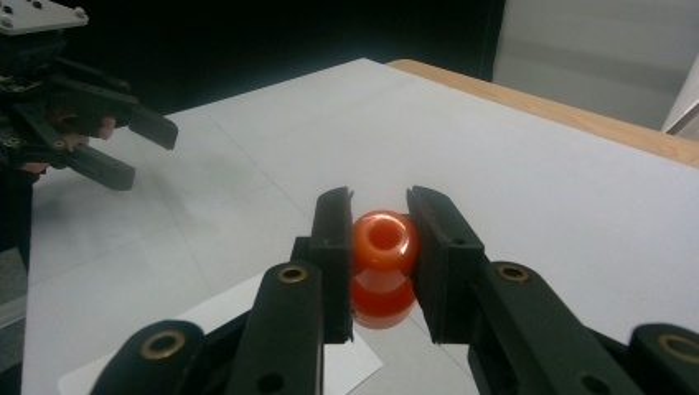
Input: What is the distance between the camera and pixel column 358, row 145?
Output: approx. 386 mm
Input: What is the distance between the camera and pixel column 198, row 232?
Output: approx. 292 mm
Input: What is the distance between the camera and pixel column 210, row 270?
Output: approx. 258 mm
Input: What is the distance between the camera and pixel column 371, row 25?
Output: approx. 910 mm
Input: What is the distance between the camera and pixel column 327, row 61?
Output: approx. 826 mm
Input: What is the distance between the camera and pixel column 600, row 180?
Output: approx. 309 mm
